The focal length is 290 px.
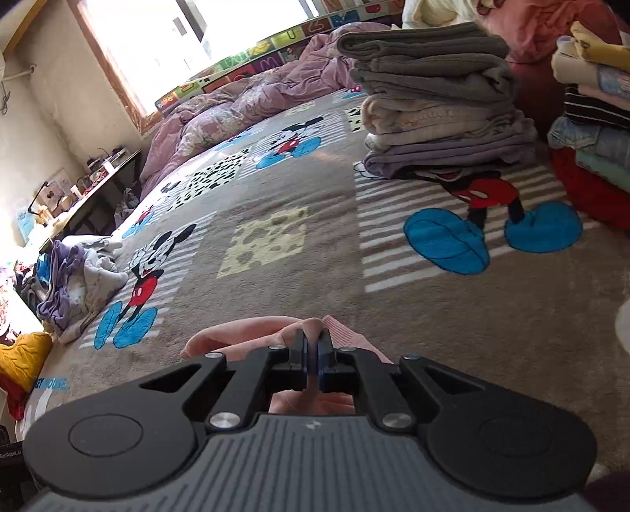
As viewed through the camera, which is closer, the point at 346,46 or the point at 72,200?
the point at 346,46

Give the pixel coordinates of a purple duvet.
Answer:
[244, 106]

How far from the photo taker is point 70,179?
1.710 metres

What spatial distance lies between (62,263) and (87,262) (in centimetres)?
10.3

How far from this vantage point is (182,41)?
4.446ft

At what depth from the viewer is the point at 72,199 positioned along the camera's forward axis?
1.552 m

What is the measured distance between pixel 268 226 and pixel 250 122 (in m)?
1.070

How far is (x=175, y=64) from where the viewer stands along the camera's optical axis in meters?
1.453

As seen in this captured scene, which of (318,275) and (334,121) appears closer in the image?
(318,275)

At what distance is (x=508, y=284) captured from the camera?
0.749ft

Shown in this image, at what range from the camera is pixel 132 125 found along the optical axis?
5.413 feet

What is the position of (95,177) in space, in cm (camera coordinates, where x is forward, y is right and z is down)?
(155.4, -148.5, -61.3)

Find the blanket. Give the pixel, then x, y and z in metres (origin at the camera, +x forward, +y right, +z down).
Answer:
[394, 315], at (0.264, 0.078, 0.046)

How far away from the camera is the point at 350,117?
77.1 centimetres

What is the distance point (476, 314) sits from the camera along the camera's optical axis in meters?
0.226

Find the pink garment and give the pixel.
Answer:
[244,335]

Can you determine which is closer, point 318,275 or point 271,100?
point 318,275

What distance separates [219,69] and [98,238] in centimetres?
130.7

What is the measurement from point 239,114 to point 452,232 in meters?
1.365

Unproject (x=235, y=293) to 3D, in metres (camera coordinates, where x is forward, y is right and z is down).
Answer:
(0.390, -0.103, 0.038)
